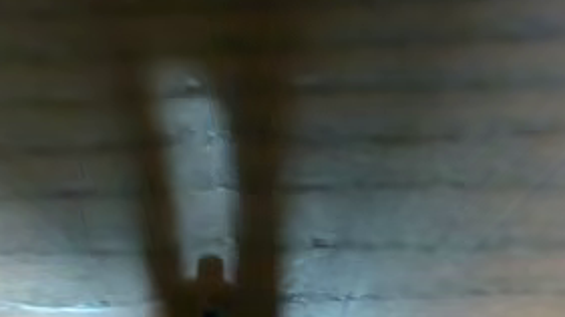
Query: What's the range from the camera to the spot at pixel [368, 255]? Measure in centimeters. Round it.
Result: approx. 7 cm
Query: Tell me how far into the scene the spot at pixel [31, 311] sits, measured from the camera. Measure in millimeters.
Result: approx. 70 mm
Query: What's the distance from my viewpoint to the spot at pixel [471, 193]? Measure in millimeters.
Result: approx. 64 mm
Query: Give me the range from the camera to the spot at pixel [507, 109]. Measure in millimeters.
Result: approx. 57 mm
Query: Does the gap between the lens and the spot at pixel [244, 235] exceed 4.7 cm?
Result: yes
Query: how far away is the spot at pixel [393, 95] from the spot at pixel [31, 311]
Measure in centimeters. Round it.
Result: approx. 5 cm
